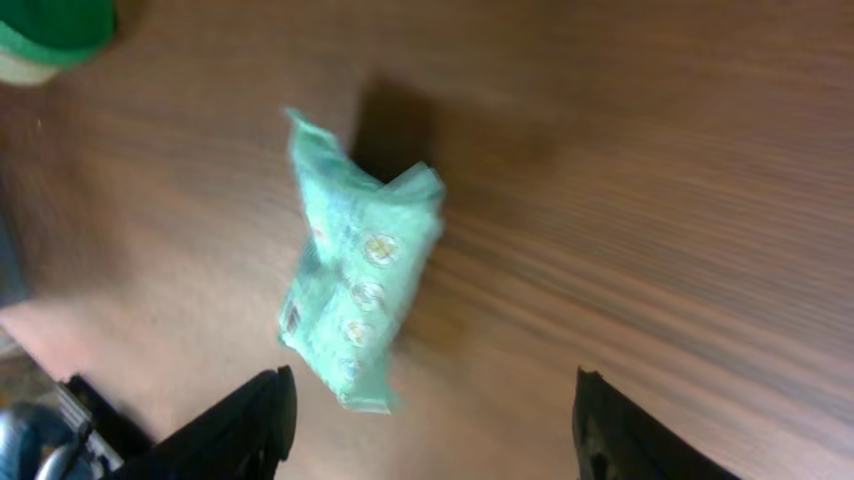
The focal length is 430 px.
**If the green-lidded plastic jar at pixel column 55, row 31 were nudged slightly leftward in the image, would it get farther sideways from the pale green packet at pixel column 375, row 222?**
yes

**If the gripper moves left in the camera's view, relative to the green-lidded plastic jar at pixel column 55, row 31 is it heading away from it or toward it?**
toward it

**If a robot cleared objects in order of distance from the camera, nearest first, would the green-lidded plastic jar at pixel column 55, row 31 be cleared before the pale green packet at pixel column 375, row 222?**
no

